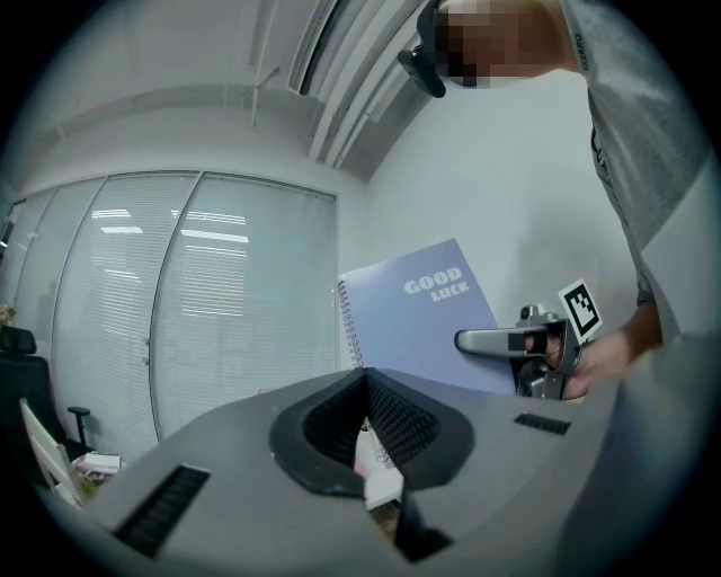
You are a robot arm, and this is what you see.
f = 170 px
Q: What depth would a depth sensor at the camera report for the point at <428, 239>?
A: Approx. 0.818 m.
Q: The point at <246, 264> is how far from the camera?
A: Approx. 0.855 m.
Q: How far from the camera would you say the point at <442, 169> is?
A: Approx. 0.752 m.
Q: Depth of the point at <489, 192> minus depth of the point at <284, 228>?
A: Approx. -0.482 m.
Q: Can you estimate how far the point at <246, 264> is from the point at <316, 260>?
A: Approx. 0.419 m.
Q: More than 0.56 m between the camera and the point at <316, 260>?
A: Yes.
